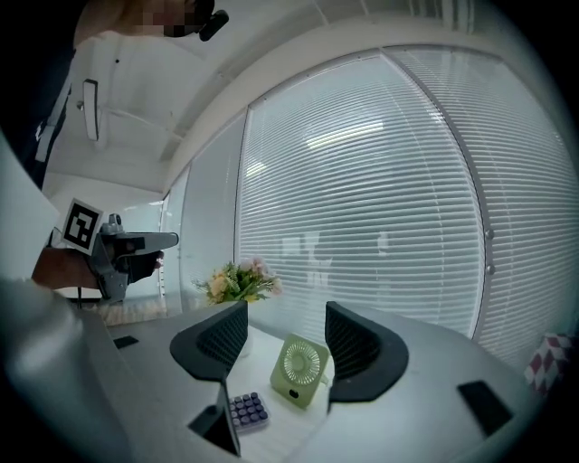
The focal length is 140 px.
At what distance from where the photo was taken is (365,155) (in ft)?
1.402

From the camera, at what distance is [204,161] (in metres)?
1.144

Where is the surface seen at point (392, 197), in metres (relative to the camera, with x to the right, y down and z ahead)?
(0.333, -0.112, 0.378)

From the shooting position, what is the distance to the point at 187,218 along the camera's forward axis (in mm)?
1222

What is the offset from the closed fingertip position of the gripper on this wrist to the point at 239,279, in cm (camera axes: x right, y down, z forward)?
(-14.2, 8.8, 27.1)

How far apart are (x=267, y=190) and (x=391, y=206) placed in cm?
53.5

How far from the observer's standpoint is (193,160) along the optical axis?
54.41 inches

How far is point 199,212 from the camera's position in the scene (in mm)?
1060

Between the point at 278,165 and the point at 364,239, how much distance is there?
1.690ft

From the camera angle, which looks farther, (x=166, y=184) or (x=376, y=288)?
(x=166, y=184)

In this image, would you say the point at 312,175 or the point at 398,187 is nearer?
the point at 398,187

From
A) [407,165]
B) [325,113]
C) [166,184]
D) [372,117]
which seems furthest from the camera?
[166,184]

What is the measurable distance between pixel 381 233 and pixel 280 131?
702 mm

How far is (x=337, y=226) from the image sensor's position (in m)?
0.469

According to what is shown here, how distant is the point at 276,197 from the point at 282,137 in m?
0.346

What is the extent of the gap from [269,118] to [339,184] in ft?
2.205

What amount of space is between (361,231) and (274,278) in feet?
1.073

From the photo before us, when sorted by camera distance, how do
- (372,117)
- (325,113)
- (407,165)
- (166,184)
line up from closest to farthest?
(407,165) < (372,117) < (325,113) < (166,184)

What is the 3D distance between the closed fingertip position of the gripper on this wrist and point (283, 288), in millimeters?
499

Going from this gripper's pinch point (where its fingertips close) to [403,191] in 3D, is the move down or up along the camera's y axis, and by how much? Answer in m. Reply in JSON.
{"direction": "up", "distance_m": 0.185}

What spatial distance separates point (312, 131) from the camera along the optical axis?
1.795 ft

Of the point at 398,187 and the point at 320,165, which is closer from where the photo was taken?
the point at 398,187

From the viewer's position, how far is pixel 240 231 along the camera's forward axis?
73.7 centimetres

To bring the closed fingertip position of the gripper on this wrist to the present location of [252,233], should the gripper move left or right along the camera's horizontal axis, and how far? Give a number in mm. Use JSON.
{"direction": "left", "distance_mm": 182}

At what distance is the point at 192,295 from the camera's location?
1042mm

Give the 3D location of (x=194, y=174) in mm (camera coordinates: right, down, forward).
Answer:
(-1039, -636, 1256)

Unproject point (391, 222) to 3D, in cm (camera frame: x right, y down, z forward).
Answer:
(32.2, -2.9, 37.6)
